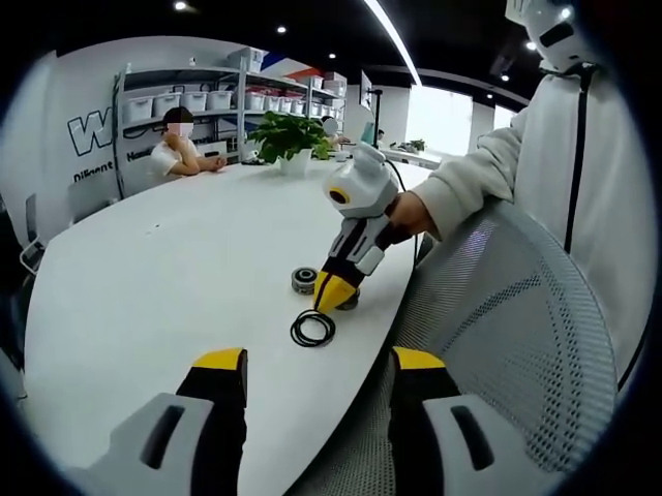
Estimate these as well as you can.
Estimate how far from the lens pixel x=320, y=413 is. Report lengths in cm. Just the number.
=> 16
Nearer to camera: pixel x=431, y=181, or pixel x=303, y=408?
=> pixel x=303, y=408
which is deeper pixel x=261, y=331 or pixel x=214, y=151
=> pixel x=214, y=151
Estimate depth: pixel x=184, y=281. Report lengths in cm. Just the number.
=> 30
